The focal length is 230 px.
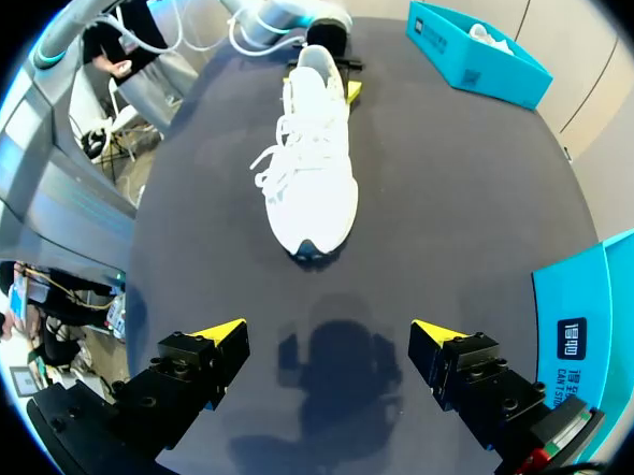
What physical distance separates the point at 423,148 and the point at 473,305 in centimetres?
23.6

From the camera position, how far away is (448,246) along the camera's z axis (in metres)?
0.25

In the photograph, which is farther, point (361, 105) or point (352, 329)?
point (361, 105)

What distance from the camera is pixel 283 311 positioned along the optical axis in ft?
0.80

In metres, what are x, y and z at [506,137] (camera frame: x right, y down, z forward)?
(0.374, -0.206, 0.298)

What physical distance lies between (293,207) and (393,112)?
26.9 cm

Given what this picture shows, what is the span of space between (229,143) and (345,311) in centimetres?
31.9

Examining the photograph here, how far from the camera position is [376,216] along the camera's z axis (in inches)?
10.62

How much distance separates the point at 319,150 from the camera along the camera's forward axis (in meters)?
0.21

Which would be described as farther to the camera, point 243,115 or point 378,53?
point 378,53

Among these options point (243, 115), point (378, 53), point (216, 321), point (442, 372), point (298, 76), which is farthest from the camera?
point (378, 53)

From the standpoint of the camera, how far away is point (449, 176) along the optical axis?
0.914 ft

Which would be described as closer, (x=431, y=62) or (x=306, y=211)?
(x=306, y=211)

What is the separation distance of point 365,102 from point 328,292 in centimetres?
32.5

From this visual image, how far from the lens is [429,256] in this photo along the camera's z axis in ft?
0.81

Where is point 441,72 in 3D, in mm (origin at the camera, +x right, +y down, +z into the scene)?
(287, -397, 370)

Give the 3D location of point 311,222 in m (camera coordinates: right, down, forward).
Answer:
(-0.006, -0.013, 0.210)

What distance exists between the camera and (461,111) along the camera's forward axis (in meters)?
0.33

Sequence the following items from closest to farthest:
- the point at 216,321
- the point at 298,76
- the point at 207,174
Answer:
the point at 298,76 → the point at 216,321 → the point at 207,174

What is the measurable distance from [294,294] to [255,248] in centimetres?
7.6

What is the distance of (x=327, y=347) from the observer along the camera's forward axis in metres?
0.23

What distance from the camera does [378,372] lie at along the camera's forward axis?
210mm

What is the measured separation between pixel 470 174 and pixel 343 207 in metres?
0.23
